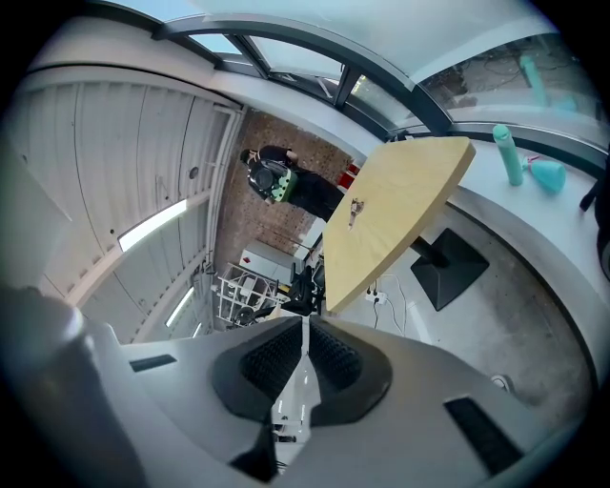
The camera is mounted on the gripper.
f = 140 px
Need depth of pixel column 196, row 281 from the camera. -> It's roughly 3.735 m from the lens.
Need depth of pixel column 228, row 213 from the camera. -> It's roughly 3.263 m from the lens.
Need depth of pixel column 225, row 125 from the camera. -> It's roughly 2.171 m from the lens.
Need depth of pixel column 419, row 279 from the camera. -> It's roughly 0.835 m from the lens.
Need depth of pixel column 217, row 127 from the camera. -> It's roughly 2.025 m from the lens.
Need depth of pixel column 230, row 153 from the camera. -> It's roughly 2.397 m from the lens.
